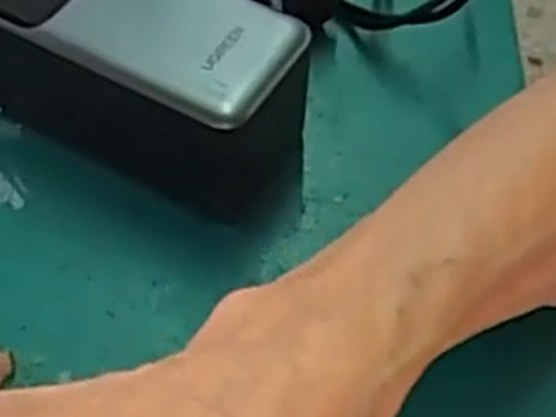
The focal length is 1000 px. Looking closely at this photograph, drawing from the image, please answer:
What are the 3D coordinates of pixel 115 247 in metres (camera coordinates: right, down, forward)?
(-0.052, 0.012, 0.322)

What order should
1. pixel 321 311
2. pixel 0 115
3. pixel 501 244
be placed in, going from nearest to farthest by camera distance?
pixel 321 311
pixel 501 244
pixel 0 115

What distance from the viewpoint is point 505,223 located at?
0.853ft

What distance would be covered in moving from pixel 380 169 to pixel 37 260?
0.120m

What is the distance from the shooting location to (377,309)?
0.225 metres

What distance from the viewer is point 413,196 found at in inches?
10.54

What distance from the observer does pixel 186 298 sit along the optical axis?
31.2 cm

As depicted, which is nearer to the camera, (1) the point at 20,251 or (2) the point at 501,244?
(2) the point at 501,244

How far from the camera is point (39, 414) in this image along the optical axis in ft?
0.707

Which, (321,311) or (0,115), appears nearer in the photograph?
(321,311)

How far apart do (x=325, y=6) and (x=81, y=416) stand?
0.711 ft

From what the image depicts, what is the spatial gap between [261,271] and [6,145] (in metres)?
0.101

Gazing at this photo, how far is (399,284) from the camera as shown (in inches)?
9.20

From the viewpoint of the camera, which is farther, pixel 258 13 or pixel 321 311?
pixel 258 13

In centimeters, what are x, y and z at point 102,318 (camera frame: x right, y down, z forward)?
(-5.4, 3.4, 30.8)

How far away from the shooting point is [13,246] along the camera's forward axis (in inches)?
12.67

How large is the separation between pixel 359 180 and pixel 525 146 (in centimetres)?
7.7

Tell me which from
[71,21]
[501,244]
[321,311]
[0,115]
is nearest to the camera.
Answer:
[321,311]

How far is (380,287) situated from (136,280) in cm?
10.8

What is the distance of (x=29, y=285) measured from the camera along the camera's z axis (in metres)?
0.312

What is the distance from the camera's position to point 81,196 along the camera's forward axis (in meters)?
0.335

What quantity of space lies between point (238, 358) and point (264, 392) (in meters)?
0.012

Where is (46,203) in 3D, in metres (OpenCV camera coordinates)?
(-0.077, -0.002, 0.331)
